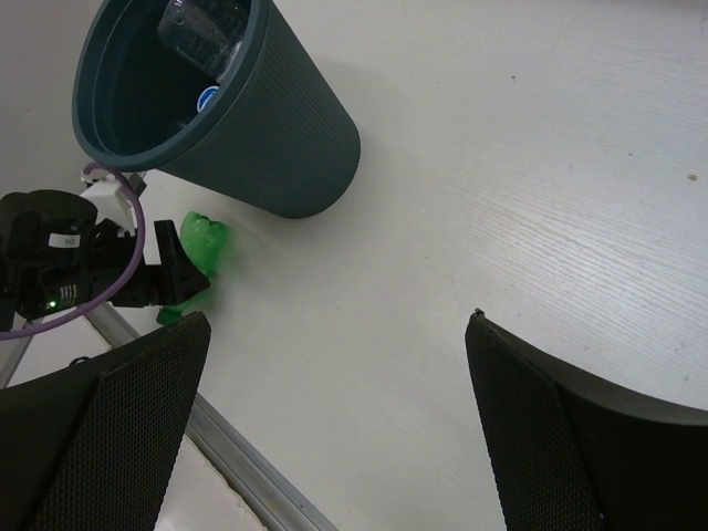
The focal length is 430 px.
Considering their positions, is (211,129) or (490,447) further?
(211,129)

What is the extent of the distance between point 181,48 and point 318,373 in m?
0.374

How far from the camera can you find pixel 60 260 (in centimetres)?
38.5

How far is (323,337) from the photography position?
1.717 feet

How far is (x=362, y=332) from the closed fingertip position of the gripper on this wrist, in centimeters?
35.7

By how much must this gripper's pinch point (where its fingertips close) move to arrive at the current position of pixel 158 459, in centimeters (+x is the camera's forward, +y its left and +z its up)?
(-3.7, 4.5, -3.3)

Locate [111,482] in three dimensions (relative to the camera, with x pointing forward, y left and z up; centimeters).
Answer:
(9.1, 5.2, -4.5)

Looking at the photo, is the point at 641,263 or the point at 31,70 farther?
the point at 31,70

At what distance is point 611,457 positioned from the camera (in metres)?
0.066

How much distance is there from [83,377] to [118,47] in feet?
1.548

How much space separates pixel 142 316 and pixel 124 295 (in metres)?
0.193

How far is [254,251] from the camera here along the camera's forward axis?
596 millimetres

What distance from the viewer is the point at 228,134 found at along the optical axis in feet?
1.149

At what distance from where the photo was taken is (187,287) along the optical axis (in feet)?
1.737

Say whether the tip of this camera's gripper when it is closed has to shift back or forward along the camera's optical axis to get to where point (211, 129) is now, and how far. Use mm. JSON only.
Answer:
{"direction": "forward", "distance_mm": 185}

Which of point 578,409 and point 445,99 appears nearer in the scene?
point 578,409

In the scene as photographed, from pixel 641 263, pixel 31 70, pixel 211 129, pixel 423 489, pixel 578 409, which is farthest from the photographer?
pixel 31 70

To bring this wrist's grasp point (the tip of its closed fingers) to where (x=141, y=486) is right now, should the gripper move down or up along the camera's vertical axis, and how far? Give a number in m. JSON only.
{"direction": "down", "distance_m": 0.035}

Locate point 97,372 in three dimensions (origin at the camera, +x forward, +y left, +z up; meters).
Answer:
(0.091, 0.054, -0.021)

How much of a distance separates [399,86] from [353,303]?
28.2 centimetres

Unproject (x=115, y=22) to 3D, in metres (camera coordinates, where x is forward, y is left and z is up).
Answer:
(0.432, 0.241, 0.252)

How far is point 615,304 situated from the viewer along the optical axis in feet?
1.301

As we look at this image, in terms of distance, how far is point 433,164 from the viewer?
50.7 centimetres

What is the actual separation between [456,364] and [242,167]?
0.288 m

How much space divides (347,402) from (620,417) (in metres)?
0.449

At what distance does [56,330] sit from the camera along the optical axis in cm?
74.6

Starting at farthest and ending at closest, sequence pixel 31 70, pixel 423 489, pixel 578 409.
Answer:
pixel 31 70 → pixel 423 489 → pixel 578 409
